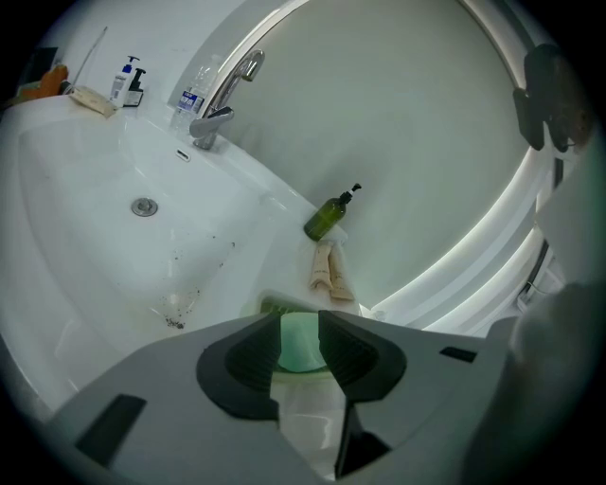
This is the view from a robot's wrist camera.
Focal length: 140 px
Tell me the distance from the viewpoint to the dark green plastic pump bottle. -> Approximately 353 mm
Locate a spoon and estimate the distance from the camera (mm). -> Not in view
